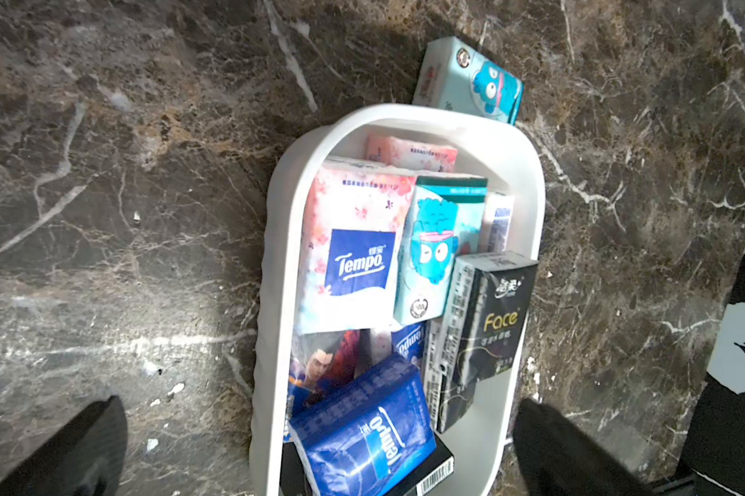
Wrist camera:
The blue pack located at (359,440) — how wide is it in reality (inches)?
roughly 2.8 inches
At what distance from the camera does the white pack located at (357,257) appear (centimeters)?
Roughly 17.3 centimeters from the viewpoint.
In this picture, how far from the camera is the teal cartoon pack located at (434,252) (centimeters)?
Depth: 19.4 centimeters.
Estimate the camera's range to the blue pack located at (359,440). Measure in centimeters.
Roughly 19.5 centimeters.
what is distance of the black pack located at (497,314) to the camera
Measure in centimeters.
About 20.1 centimeters from the camera.
